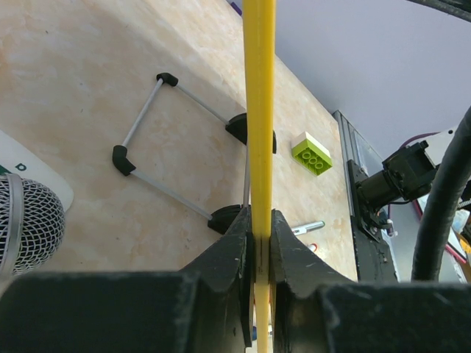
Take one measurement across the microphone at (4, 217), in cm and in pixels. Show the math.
Actual span: about 4.8 cm
Endpoints: (4, 175), (4, 278)
Span in the image = 278 - 175 = 103 px
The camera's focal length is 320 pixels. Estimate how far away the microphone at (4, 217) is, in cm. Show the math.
Depth = focal length * actual span / span in the image = 320 * 4.8 / 103 = 14.9 cm
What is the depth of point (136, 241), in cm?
23.2
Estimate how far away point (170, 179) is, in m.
0.29
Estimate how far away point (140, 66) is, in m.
0.34
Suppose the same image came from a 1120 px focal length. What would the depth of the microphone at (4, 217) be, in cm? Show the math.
Depth = focal length * actual span / span in the image = 1120 * 4.8 / 103 = 52.2 cm
